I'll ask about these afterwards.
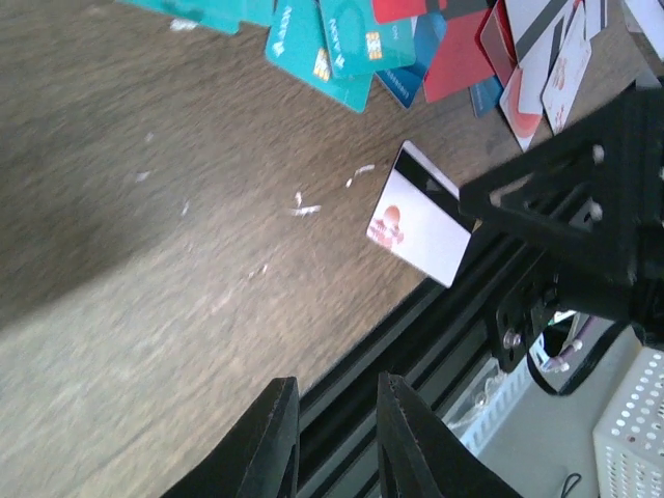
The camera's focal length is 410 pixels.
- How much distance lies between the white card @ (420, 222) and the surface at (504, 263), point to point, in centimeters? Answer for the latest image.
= 10.7
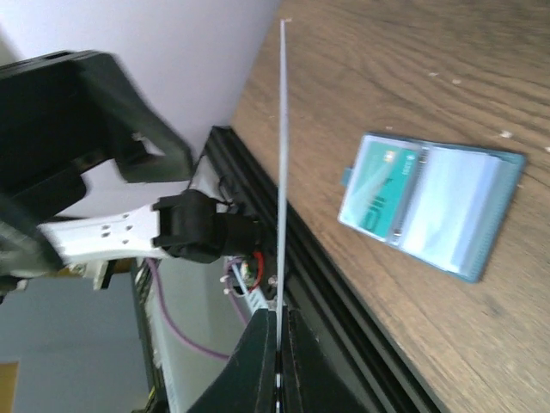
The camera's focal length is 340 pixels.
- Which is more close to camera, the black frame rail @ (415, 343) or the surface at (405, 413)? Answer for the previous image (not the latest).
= surface at (405, 413)
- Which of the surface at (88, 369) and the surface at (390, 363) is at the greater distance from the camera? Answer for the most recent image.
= surface at (88, 369)
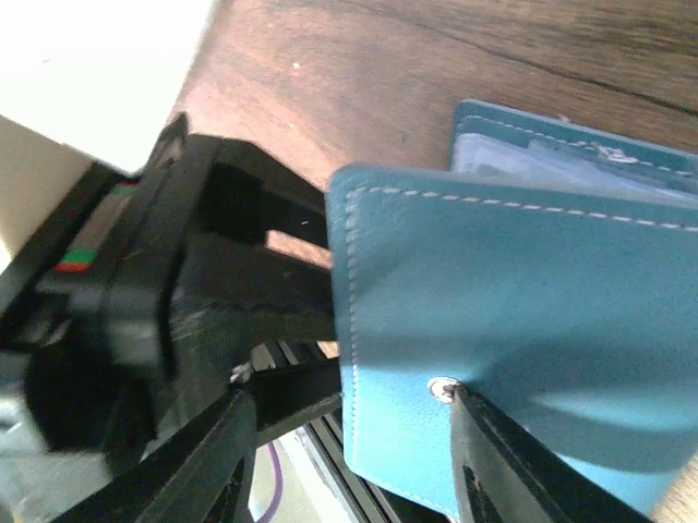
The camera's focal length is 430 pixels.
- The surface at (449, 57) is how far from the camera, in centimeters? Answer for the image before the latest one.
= 30.3
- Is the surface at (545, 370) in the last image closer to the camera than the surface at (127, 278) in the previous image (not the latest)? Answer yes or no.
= yes
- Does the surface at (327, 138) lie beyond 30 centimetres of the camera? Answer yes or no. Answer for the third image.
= no
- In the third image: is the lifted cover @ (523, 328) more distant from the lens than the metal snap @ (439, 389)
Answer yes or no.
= no
